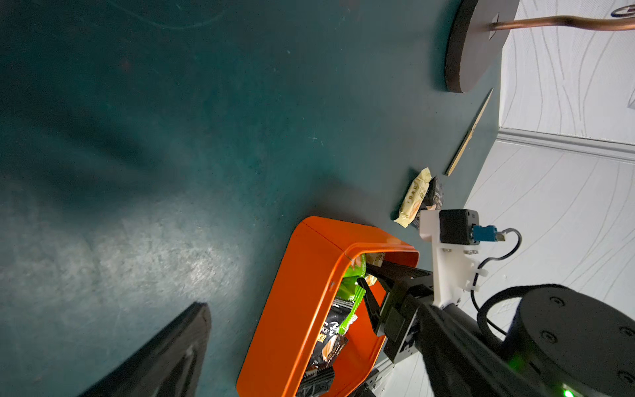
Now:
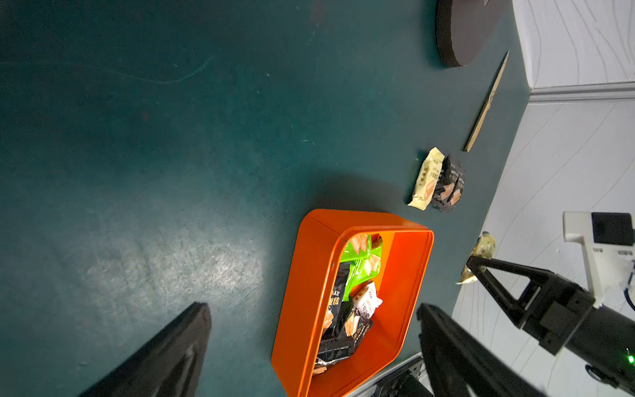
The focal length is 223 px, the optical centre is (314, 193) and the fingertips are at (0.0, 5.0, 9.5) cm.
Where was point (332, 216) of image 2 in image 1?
[333, 228]
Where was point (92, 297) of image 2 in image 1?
[2, 312]
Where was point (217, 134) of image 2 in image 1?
[218, 110]
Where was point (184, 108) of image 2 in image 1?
[182, 67]
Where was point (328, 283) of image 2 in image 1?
[324, 303]
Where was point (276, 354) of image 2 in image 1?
[243, 377]
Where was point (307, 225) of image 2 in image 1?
[302, 234]
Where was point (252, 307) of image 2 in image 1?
[226, 324]
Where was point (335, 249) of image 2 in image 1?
[337, 267]
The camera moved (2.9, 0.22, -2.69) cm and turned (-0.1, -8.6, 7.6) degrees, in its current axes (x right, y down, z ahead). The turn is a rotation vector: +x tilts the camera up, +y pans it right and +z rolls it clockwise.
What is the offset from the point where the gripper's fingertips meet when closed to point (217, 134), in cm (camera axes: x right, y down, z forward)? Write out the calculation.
Match in image 1: (218, 110)
Lens distortion: small
Corrected for the turn = (218, 110) rotated by (0.1, 8.6, -7.6) degrees = (246, 125)
Parallax in x = 246 − 217 = 29 px
Pixels from centre = 246 − 314 = -68 px
Depth = (focal length × move right − pixels from centre × move ahead) / parallax = (223 × 2.9 − (-68) × (-2.69)) / 29 = (646.7 − 182.92) / 29 = 463.78 / 29 = 16.0 cm
Right of the camera ≈ -7.0 cm
Down from the camera ≈ -4.0 cm
Offset = (right, down, depth) − fingertips = (-7.0, -4.0, 16.0) − (0.0, 5.0, 9.5) = (-7.0, -9.0, 6.5) cm
Would the fingertips close on that exact spot? no
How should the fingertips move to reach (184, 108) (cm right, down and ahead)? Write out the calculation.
Match in image 1: (182, 67)
Lens distortion: small
Corrected for the turn = (182, 67) rotated by (0.1, 8.6, -7.6) degrees = (210, 91)
Parallax in x = 210 − 184 = 26 px
Pixels from centre = 210 − 314 = -104 px
Depth = (focal length × move right − pixels from centre × move ahead) / parallax = (223 × 2.9 − (-104) × (-2.69)) / 26 = (646.7 − 279.76) / 26 = 366.94 / 26 = 14.1 cm
Right of the camera ≈ -8.2 cm
Down from the camera ≈ -5.0 cm
Offset = (right, down, depth) − fingertips = (-8.2, -5.0, 14.1) − (0.0, 5.0, 9.5) = (-8.2, -10.0, 4.6) cm
Would the fingertips close on that exact spot? no
